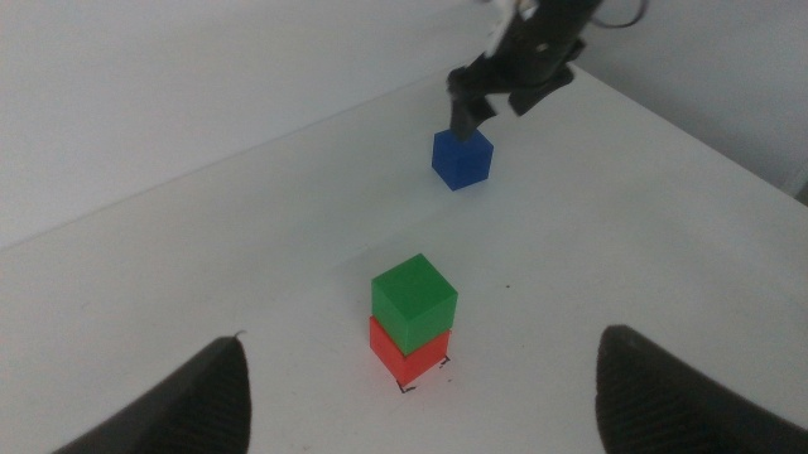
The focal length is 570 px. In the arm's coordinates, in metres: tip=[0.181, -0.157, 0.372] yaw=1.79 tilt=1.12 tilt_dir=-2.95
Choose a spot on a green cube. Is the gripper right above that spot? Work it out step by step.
Green cube: pixel (413, 294)
Going straight down, the gripper lands: below the image
Error right in the image ≈ 0.012 m
Error up in the image ≈ 0.202 m
Image right, in the arm's axes = (cos(yaw), sin(yaw)) = (cos(1.79), sin(1.79)) = (-0.217, 0.976)
Image up, in the arm's axes = (-sin(yaw), cos(yaw)) = (-0.976, -0.217)
Move = error right × image right + error up × image up = 0.012 × (-0.217, 0.976) + 0.202 × (-0.976, -0.217) = (-0.200, -0.032) m
New position = tip + move = (0.181, -0.157) + (-0.200, -0.032) = (-0.019, -0.189) m
Length of the move = √((-0.200)² + (-0.032)²) = 0.203 m
Lined up (within 0.02 m)? 0.203 ≥ 0.02, so no
